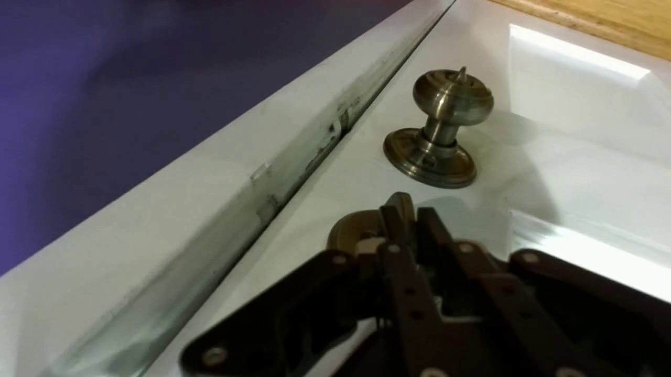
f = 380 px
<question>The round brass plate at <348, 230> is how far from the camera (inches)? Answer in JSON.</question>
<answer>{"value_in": 7.4}</answer>
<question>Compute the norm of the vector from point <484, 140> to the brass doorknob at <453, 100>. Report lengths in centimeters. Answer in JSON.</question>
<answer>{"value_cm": 10.6}</answer>
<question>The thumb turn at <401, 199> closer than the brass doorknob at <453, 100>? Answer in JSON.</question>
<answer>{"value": true}</answer>
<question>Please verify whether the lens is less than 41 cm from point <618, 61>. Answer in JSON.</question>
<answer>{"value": false}</answer>
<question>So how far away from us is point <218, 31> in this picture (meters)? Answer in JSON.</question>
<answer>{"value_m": 0.376}</answer>
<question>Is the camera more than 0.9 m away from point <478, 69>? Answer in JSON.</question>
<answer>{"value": false}</answer>
